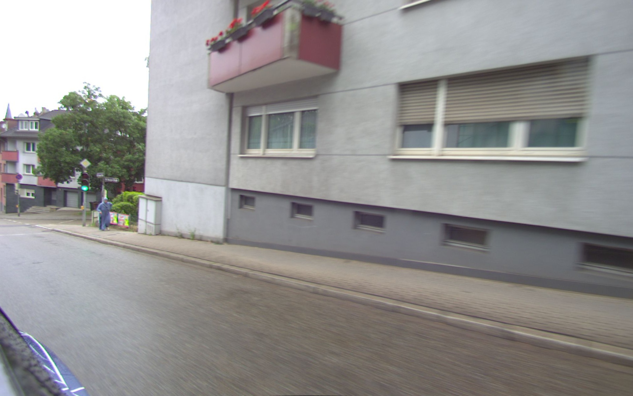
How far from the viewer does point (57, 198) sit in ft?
130

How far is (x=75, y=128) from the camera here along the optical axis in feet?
101

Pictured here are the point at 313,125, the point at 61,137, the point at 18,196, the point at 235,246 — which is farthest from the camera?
the point at 18,196

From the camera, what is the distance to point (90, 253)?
9.44 meters

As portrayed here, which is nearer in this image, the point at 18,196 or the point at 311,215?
the point at 311,215

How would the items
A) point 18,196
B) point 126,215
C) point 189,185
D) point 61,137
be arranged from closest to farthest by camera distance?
1. point 189,185
2. point 126,215
3. point 61,137
4. point 18,196

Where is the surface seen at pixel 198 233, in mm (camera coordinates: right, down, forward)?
(-3819, 1186, 11097)

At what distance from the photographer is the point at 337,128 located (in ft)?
24.0

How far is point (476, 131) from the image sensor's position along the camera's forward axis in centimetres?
579

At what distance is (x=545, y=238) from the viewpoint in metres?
4.89

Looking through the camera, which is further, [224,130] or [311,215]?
[224,130]

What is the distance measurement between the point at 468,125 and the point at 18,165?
172 feet

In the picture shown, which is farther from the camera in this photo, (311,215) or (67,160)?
(67,160)

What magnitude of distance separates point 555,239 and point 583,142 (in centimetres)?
141

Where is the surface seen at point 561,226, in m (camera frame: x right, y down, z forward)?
(3.63, 0.41, 4.78)

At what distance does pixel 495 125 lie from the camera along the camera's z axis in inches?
222

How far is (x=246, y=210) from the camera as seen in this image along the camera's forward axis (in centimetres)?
961

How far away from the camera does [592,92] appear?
15.2ft

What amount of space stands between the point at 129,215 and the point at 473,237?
18.7 meters

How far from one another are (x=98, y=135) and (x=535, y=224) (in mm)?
36201

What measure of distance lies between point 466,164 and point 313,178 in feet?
11.2

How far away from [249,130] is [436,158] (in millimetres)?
5751

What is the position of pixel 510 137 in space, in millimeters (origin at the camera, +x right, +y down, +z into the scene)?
(3281, -956, 5430)
